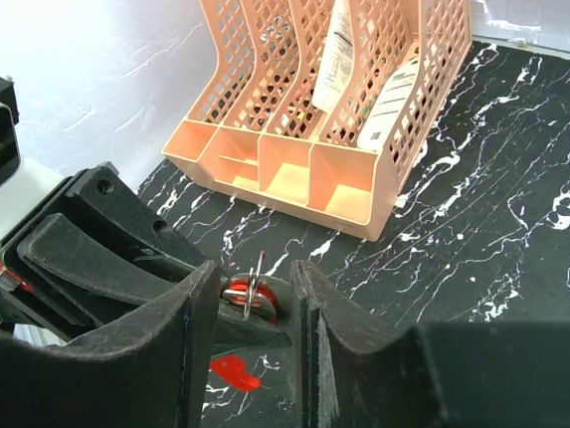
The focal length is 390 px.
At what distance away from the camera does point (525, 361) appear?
0.106ft

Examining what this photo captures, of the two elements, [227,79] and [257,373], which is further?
[227,79]

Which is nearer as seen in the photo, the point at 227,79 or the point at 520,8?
the point at 520,8

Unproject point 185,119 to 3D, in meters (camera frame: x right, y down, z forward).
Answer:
(-0.150, -0.141, 0.586)

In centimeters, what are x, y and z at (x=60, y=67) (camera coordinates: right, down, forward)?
(-33.5, -21.9, 57.5)

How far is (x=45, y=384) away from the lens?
0.037 metres

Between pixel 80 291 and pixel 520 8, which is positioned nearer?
pixel 80 291

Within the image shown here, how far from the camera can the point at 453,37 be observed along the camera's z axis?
0.486 m

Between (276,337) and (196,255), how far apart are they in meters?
0.055

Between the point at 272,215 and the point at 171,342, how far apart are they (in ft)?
1.534

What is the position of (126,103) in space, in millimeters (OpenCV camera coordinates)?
(-269, -189, 660)

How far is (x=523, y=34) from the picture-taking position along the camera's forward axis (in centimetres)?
51.0

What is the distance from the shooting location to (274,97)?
626mm

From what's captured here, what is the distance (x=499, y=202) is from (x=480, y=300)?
0.110 meters

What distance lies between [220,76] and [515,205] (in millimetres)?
454

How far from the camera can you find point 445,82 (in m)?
0.505

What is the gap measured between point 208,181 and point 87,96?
246 millimetres

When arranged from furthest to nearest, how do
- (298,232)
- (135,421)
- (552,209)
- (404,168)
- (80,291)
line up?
1. (298,232)
2. (404,168)
3. (552,209)
4. (80,291)
5. (135,421)

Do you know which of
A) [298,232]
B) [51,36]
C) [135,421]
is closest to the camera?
[135,421]

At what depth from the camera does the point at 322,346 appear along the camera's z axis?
74mm

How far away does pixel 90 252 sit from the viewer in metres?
0.167

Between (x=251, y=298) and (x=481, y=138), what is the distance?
0.400 metres

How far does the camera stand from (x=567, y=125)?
42.8 cm
